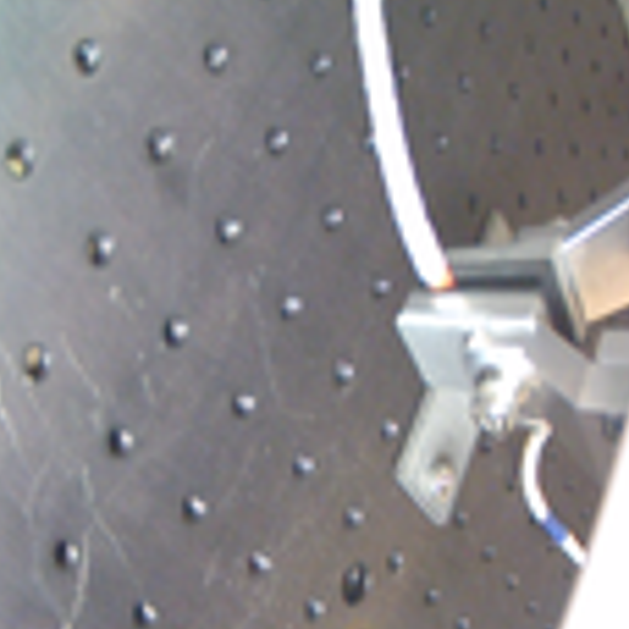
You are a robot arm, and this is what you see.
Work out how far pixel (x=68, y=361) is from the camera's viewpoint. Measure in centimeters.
Roughly 12.6 cm
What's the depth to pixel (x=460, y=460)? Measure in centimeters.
Roughly 20.5 cm
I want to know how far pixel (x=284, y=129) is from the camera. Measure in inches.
Roughly 6.3 in
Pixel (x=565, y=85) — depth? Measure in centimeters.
Roughly 25.8 cm
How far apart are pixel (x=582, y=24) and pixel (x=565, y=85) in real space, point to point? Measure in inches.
Roughly 1.5 in
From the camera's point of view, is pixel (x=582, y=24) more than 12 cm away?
Yes
